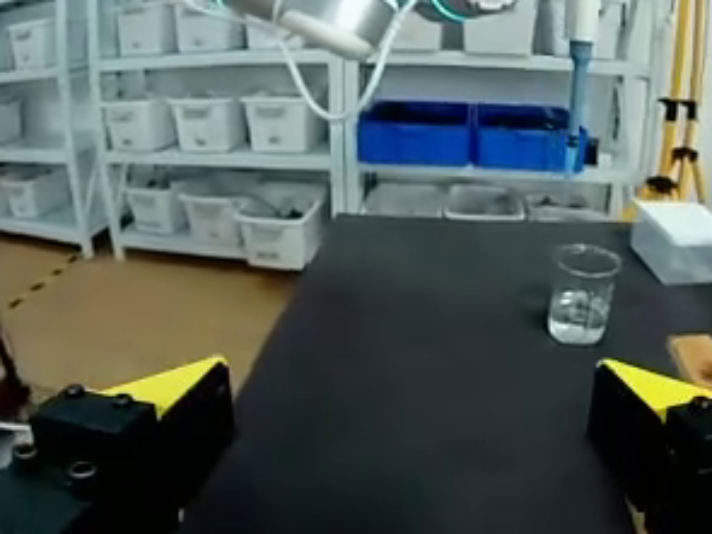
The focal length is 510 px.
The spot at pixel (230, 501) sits thirty-one centimetres from the camera.
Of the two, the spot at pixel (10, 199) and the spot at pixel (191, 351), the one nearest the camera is the spot at pixel (191, 351).
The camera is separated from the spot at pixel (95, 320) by one hundred eighty-seven centimetres.
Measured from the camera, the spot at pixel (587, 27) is thirty-three centimetres away.
